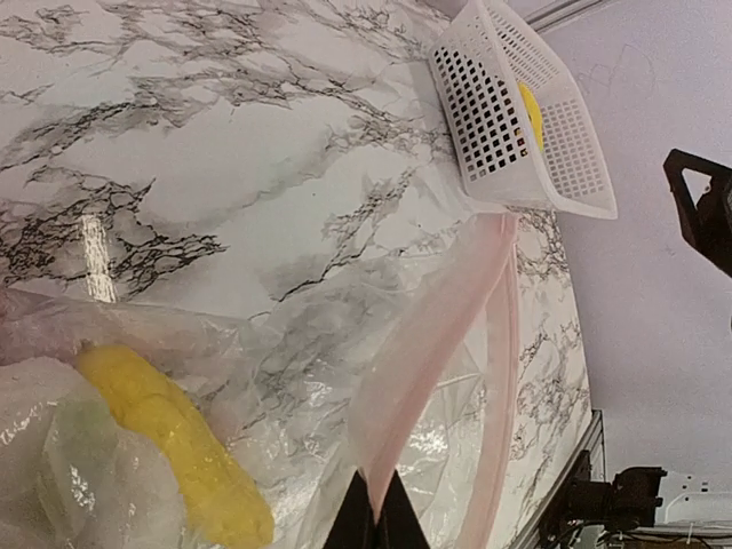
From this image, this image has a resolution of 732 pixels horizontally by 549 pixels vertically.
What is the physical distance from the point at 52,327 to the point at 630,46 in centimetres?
78.3

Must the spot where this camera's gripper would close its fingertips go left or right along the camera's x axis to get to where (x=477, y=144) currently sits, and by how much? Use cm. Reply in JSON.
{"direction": "right", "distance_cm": 10.4}

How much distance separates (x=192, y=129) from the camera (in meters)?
0.206

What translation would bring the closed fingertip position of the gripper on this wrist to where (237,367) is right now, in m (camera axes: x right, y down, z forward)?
(-0.077, -0.005, 0.111)

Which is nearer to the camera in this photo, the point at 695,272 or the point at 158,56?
the point at 158,56

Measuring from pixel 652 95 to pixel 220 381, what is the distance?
696 mm

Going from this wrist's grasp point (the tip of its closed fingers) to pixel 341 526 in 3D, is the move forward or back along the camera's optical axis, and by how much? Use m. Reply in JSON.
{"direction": "back", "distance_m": 0.028}

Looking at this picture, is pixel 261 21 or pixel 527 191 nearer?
pixel 261 21

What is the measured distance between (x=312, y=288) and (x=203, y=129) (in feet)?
0.408

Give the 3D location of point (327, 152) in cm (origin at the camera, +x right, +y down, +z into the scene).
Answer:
(-3.4, -9.7, 27.7)

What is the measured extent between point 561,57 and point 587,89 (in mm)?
78

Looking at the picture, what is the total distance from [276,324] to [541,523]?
447 mm

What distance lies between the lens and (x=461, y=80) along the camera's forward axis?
1.168ft

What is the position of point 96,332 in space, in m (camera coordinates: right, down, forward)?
(-0.134, 0.024, 0.153)

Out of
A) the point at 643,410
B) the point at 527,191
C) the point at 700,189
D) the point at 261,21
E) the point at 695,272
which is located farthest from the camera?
the point at 643,410

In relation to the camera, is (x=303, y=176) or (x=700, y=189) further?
(x=700, y=189)

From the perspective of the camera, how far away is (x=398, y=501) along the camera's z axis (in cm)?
7.3

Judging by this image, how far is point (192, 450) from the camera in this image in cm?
13.5

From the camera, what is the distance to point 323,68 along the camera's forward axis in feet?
0.946

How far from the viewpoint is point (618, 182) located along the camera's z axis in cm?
53.9

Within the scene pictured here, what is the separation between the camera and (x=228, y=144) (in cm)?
22.1

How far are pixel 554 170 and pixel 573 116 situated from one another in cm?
10.2

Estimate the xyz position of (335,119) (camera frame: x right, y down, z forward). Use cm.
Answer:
(-3.0, -12.9, 28.8)

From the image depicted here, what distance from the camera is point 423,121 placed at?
14.56 inches

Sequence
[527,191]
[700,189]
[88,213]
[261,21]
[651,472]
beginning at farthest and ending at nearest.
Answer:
[700,189] → [651,472] → [527,191] → [261,21] → [88,213]

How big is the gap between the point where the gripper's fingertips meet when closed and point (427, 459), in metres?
0.208

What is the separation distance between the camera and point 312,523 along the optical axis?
0.700 feet
